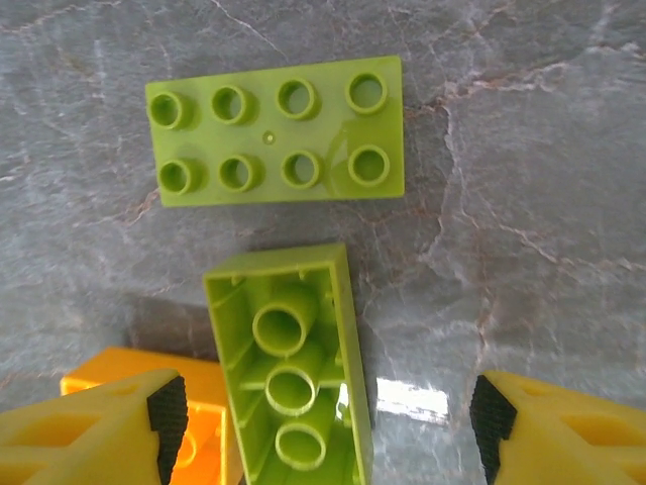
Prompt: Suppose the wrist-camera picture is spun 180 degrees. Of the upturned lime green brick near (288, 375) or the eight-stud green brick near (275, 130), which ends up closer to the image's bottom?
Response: The eight-stud green brick.

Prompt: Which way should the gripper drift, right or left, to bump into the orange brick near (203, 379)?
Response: Left.

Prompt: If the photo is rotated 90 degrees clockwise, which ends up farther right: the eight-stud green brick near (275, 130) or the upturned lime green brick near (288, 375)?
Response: The eight-stud green brick.

